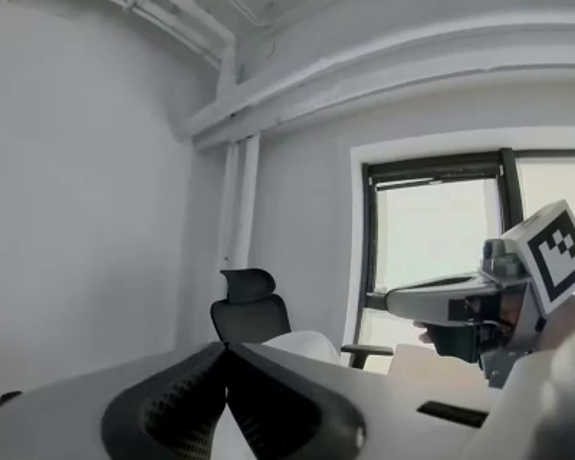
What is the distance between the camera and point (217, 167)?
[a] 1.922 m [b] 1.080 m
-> a
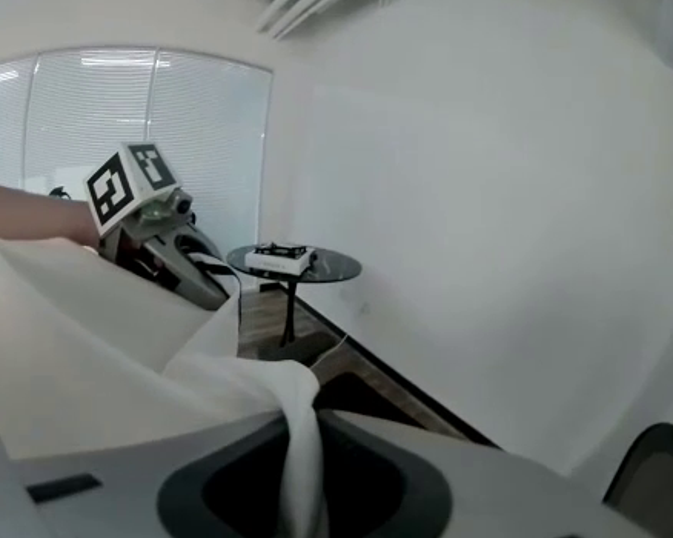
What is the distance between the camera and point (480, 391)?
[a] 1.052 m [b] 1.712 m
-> a
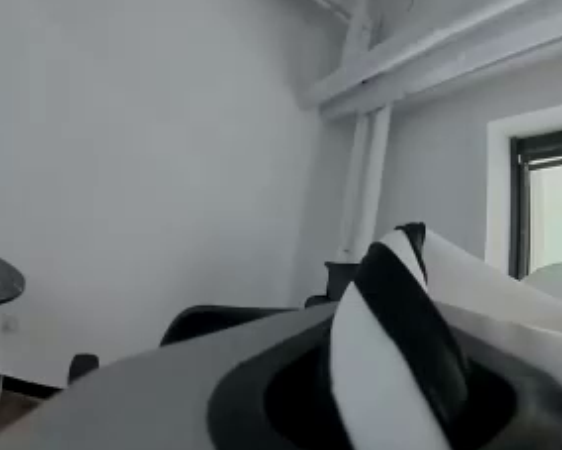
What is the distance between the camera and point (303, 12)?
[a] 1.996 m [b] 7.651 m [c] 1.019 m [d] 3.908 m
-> a
